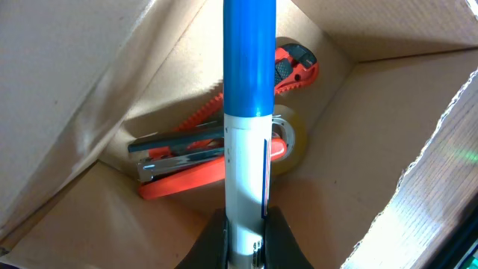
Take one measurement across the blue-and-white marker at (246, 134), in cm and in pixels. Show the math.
Real size: about 1.4 cm
Edge pixels: (225, 134), (270, 134)
Size in the image = 270 - 225 = 45 px
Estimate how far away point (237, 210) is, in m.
0.078
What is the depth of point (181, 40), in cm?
17.3
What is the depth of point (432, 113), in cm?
12.3
